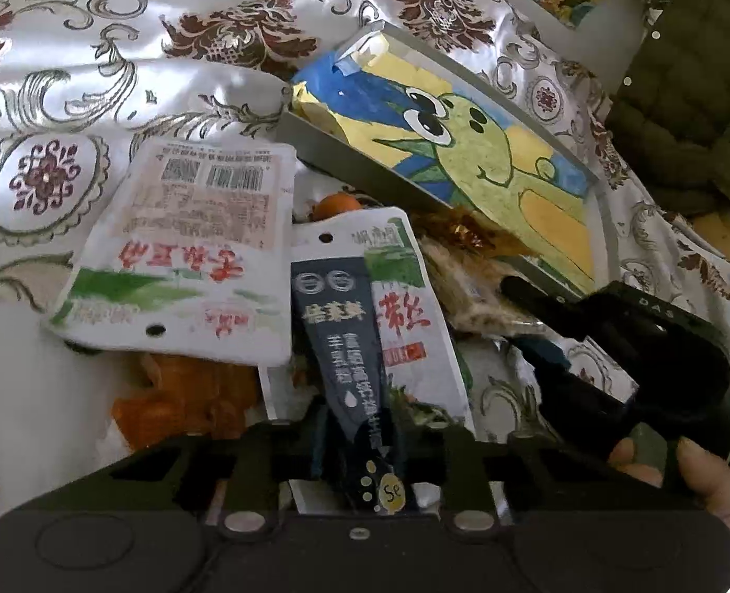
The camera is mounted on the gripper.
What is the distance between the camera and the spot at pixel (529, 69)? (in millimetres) 472mm
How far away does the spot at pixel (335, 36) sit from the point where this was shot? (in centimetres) 34.9cm
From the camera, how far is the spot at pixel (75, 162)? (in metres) 0.151m
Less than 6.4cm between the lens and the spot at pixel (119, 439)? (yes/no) no
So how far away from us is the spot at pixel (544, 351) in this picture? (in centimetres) 22.0cm
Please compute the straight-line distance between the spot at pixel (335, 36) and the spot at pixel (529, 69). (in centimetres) 30.6cm
